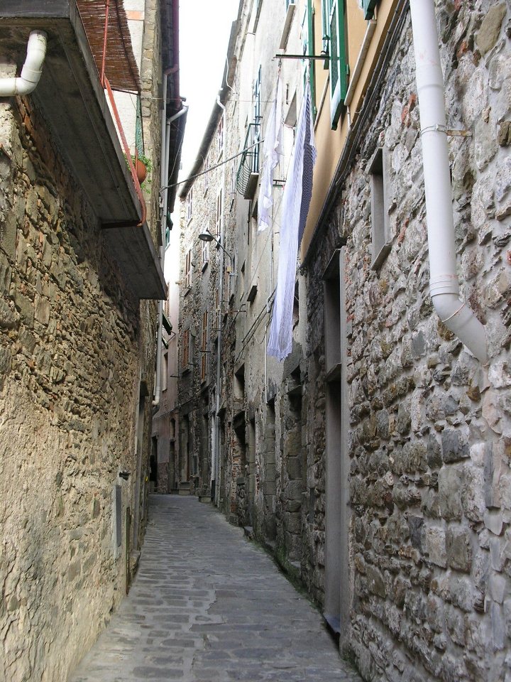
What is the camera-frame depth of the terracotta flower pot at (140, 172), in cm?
685.5
